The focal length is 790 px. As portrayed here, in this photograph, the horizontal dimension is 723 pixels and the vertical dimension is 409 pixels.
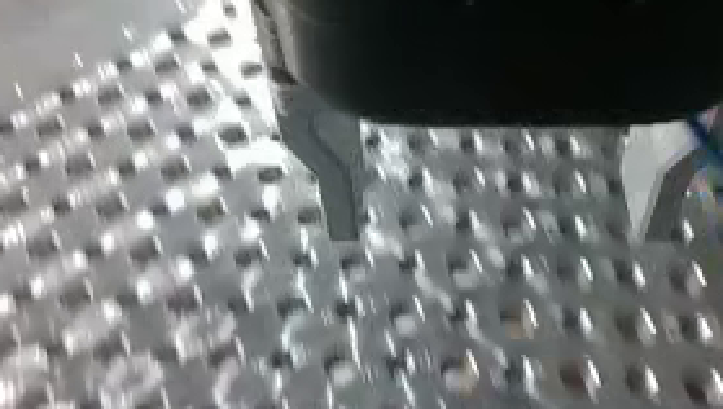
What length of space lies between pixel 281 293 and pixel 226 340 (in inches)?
0.70

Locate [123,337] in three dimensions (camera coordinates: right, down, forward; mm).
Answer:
(-59, 33, 204)

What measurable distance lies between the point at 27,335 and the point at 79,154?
0.060 m

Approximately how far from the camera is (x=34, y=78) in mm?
268

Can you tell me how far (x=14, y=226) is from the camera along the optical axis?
230mm

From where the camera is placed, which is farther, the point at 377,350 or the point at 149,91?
the point at 149,91

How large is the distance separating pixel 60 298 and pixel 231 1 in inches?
4.82

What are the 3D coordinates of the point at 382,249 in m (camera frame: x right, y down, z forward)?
(0.006, 0.012, 0.212)

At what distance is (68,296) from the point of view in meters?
0.214

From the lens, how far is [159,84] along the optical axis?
260 mm

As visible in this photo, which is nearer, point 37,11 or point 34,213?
point 34,213

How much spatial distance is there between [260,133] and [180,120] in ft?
0.086

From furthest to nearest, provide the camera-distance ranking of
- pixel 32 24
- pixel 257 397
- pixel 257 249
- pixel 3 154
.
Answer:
pixel 32 24 > pixel 3 154 > pixel 257 249 > pixel 257 397

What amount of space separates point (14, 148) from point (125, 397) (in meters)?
0.096

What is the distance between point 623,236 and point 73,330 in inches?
5.66

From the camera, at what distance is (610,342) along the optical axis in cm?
18.7

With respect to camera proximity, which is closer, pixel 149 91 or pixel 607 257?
pixel 607 257

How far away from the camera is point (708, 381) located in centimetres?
17.8

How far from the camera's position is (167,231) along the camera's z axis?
22.3 cm

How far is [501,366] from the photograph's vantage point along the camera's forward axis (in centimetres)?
18.7

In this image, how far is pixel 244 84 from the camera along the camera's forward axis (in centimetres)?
25.6

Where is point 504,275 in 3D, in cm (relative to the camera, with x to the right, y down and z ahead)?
(3.7, 1.9, 20.2)

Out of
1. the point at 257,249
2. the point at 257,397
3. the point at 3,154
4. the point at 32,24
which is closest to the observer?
the point at 257,397
